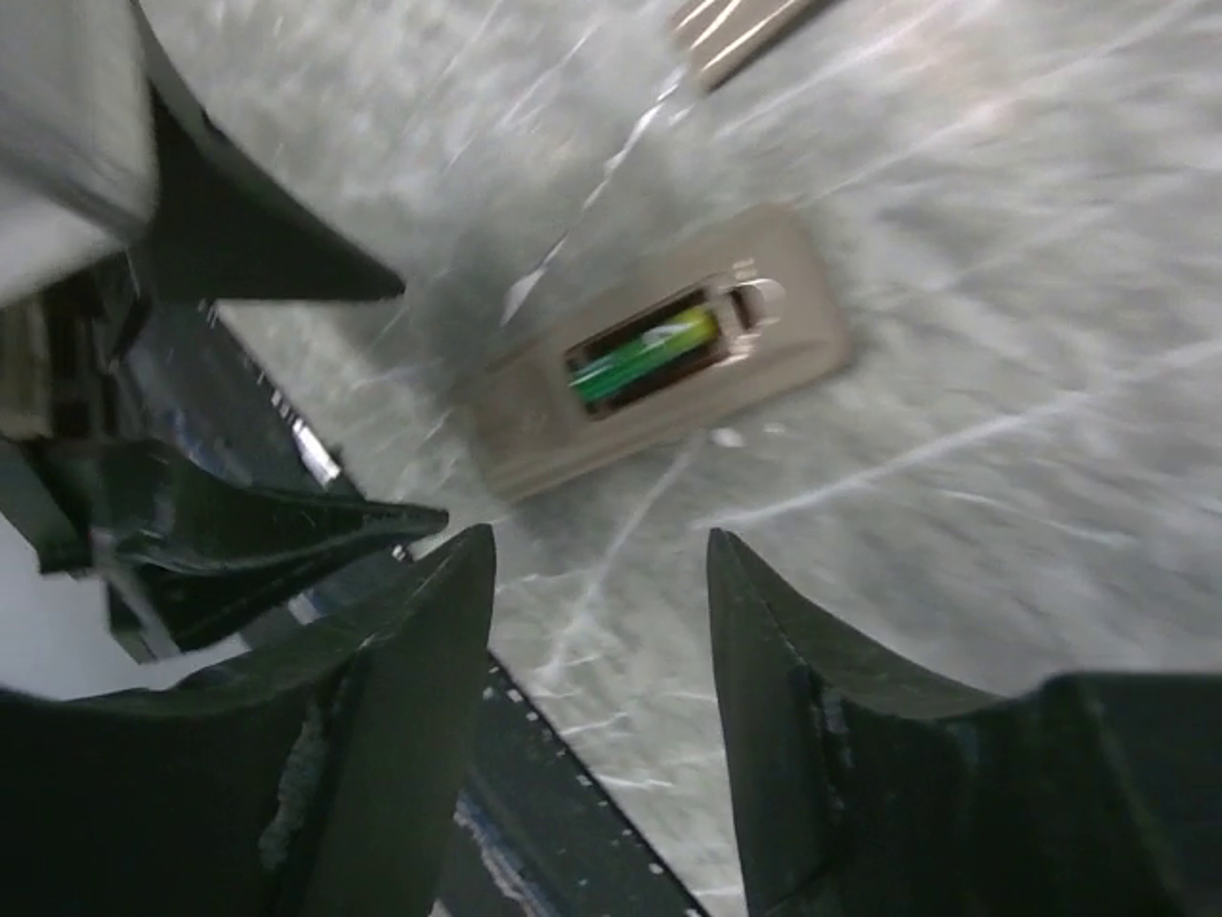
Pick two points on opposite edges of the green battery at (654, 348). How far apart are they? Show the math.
Physical size ~ 4.7 cm
Endpoints: (575, 391), (713, 317)
Size in pixels = sqrt((713 - 575)**2 + (391 - 317)**2) = 157 px
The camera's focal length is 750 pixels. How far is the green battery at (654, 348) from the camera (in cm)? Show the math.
Distance = focal length * physical size / size in pixels = 750 * 4.7 / 157 = 22.5 cm
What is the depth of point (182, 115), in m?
0.176
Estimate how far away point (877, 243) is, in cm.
20.3
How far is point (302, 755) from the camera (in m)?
0.064
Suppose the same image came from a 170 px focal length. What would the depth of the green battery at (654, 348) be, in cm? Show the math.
Distance = focal length * physical size / size in pixels = 170 * 4.7 / 157 = 5.1 cm
